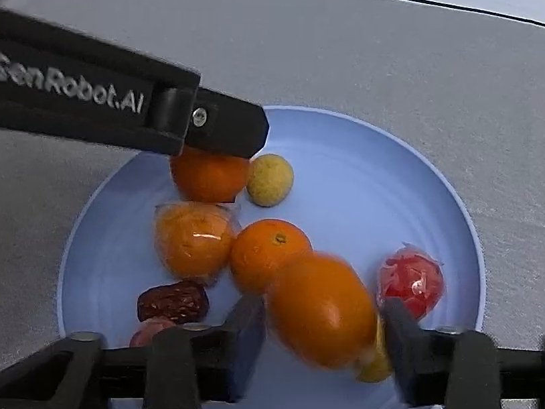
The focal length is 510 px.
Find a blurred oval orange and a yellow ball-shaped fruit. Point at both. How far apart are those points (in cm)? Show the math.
Blurred oval orange: at (321, 310), depth ≈ 13.4 cm
Yellow ball-shaped fruit: at (270, 180), depth ≈ 26.3 cm
Offset in the image plane ≈ 4.6 cm
Depth offset = 26.3 - 13.4 = 12.9 cm
Distance = √(offset in the image plane² + depth offset²) = √(4.6² + 12.9²) = 13.7 cm
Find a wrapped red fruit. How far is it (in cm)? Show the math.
Position in the image: (411, 281)
Opposite edges: (380, 265), (442, 296)
Apparent span = √((442 - 380)² + (296 - 265)²) = 69 px
Real span ≈ 3.1 cm
Distance = focal length · real span / apparent span = 510 · 3.1 / 69 = 22.9 cm
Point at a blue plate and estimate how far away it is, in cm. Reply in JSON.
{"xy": [429, 174], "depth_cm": 25.7}
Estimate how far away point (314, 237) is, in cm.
25.9
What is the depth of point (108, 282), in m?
0.237
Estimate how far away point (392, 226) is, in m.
0.260
